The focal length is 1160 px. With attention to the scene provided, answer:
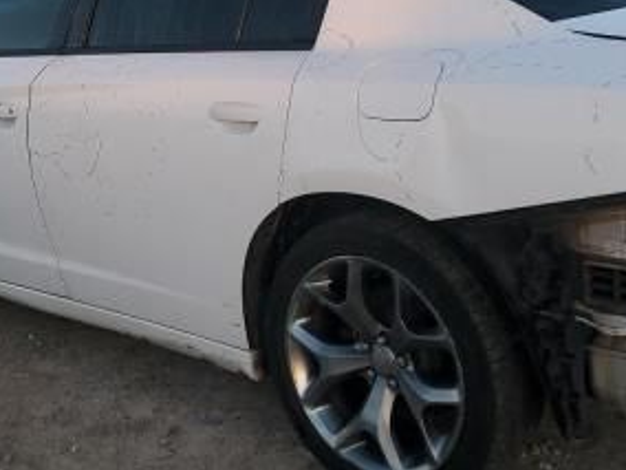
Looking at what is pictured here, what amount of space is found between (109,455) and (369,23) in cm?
154

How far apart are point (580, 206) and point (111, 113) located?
1585 mm

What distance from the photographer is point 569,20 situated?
283cm

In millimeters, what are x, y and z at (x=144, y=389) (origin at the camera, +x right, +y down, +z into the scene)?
(-569, 519, 3997)

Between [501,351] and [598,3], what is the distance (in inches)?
38.0

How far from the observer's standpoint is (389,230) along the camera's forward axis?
2.84 meters

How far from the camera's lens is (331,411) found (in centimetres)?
323

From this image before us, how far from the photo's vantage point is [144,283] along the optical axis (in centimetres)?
357

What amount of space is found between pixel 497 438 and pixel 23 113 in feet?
6.24

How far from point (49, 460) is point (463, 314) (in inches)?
58.4

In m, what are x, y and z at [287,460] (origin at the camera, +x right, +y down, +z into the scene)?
(-0.07, 0.65, 3.43)

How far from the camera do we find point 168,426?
3.71 m

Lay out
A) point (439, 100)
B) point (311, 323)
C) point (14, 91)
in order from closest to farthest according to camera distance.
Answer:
point (439, 100), point (311, 323), point (14, 91)

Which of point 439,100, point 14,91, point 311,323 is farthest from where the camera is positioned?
point 14,91

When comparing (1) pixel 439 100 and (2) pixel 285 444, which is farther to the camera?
(2) pixel 285 444

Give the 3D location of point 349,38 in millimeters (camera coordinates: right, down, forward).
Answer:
(94, -509, 2976)

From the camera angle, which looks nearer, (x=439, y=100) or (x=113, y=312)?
(x=439, y=100)

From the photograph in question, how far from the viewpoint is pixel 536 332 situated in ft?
8.91

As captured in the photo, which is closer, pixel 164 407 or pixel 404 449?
pixel 404 449

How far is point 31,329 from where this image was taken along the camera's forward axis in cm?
459

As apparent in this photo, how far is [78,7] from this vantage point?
12.2 feet

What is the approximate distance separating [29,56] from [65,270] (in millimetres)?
714

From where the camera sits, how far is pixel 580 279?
261 centimetres
